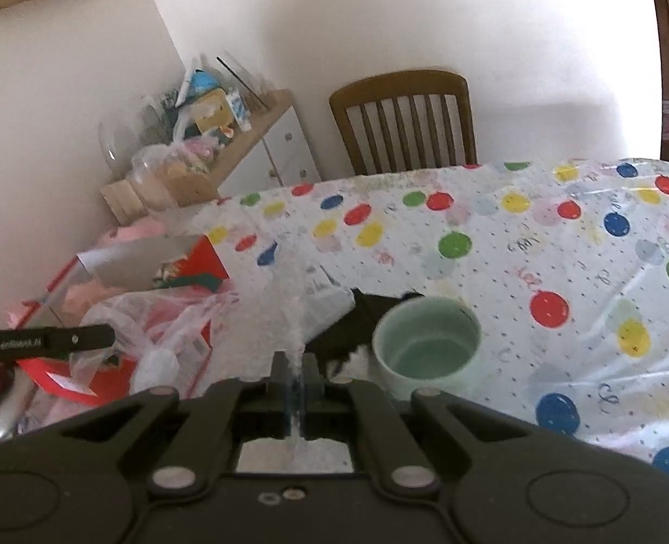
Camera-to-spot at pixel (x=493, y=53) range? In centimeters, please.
It's about 103 centimetres away.

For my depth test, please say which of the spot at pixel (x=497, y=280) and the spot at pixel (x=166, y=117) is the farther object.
The spot at pixel (x=166, y=117) is farther.

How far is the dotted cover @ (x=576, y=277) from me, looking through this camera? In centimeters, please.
Roughly 39 centimetres.

